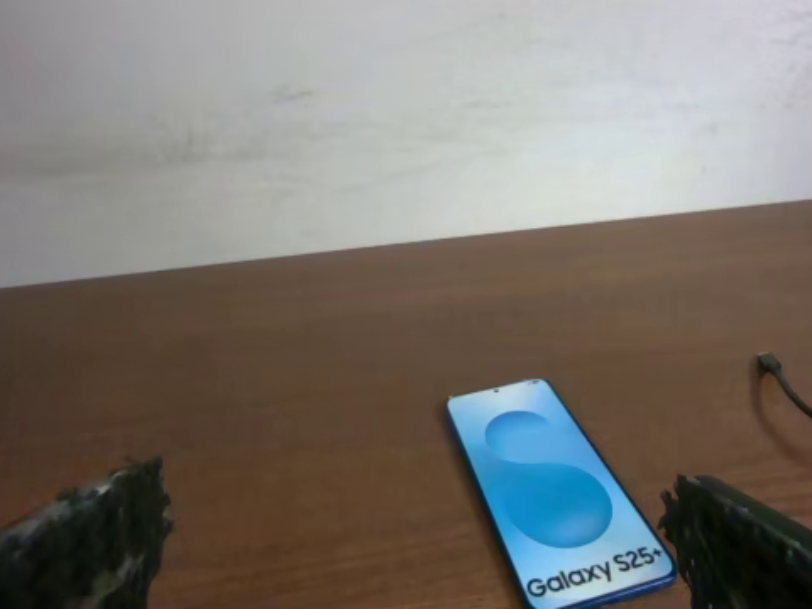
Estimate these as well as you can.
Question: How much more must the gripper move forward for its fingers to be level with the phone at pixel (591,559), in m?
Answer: 0.116 metres

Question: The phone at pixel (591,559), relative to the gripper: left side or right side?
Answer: right

